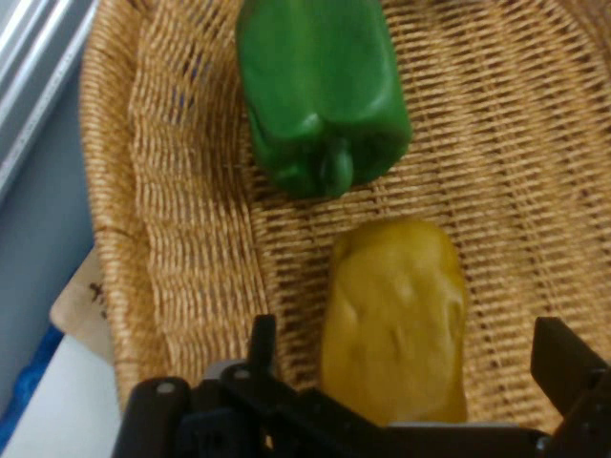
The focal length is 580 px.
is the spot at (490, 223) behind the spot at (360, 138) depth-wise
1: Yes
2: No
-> 1
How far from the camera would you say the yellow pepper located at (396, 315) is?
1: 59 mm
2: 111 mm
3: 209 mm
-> 3
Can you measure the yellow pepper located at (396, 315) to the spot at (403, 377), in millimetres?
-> 22 mm
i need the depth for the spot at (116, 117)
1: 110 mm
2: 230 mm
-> 2
